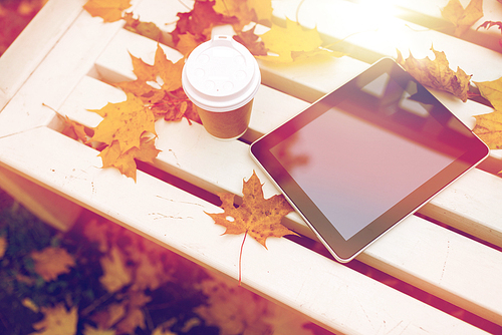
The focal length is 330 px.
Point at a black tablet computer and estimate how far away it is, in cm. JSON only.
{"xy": [367, 156], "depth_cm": 43.2}
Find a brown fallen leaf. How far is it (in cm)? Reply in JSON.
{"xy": [253, 214], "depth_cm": 43.1}
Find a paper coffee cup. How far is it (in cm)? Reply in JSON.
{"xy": [222, 85], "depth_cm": 35.4}
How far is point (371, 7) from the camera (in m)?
0.516
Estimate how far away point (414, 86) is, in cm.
44.7
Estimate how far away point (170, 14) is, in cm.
51.8
